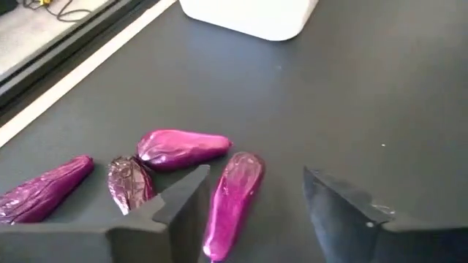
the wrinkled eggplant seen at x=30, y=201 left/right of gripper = left
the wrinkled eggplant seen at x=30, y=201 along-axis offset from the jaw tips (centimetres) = 2.3
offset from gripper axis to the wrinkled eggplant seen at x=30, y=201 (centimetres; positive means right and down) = (-13.6, 3.3)
